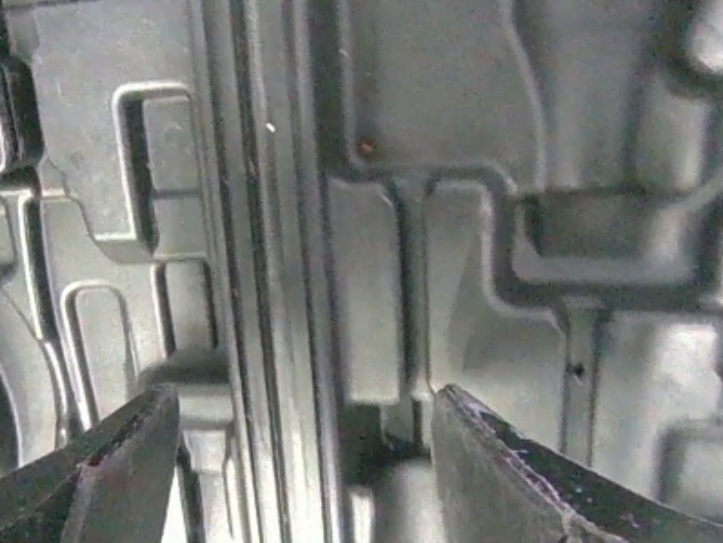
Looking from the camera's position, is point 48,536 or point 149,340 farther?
point 149,340

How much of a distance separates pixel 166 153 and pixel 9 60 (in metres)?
0.041

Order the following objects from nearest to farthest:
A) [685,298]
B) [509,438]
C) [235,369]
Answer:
[509,438] < [685,298] < [235,369]

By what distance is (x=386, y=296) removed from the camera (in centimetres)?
14.9

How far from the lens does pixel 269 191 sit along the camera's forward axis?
5.85 inches

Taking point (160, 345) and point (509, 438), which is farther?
point (160, 345)

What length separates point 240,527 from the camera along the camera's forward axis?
174 millimetres

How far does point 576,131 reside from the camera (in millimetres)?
136

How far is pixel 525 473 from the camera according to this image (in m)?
0.094

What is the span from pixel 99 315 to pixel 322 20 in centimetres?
8.9

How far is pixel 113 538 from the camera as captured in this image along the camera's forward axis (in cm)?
9.5

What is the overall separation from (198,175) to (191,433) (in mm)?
64

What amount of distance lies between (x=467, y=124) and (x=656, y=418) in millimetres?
67

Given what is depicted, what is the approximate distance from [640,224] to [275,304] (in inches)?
2.93

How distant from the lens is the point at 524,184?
14.2 centimetres

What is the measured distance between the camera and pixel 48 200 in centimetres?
16.6

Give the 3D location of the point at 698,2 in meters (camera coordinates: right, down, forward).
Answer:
(0.057, -0.046, 0.128)

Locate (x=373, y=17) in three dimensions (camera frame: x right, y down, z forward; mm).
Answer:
(2, -50, 143)

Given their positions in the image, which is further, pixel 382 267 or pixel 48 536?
pixel 382 267

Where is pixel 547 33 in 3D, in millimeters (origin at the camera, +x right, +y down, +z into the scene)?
(34, -43, 135)

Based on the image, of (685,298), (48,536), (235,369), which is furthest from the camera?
(235,369)

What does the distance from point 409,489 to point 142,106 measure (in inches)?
4.17

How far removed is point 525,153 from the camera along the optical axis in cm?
14.1
